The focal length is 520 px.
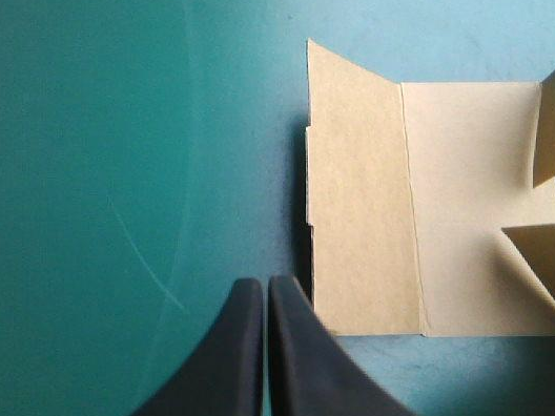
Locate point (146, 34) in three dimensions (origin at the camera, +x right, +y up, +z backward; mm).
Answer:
(-99, 132, -387)

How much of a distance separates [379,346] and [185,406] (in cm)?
28.6

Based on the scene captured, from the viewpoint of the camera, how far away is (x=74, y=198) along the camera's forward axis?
0.36 meters

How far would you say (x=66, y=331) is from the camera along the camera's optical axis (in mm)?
335

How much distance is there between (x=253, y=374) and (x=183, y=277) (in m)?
0.27

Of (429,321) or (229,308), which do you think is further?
(429,321)

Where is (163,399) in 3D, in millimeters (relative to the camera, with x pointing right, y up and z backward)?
(-16, -26, -72)

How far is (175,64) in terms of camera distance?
15.04 inches

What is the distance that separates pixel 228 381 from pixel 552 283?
0.29m

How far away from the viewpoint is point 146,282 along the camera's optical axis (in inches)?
13.56

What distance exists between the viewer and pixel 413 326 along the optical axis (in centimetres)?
33.7

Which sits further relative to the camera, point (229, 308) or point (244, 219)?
point (244, 219)

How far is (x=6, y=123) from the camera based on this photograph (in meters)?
0.37

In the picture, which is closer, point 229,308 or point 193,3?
point 229,308

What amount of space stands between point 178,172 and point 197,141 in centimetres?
2.7

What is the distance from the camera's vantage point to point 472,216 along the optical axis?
0.36 meters

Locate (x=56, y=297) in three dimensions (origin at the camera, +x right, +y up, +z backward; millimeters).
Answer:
(-144, -58, -340)

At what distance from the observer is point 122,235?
1.151ft

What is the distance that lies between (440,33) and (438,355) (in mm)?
234

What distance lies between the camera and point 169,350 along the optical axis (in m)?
0.34

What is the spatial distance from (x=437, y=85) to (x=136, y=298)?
0.846 feet
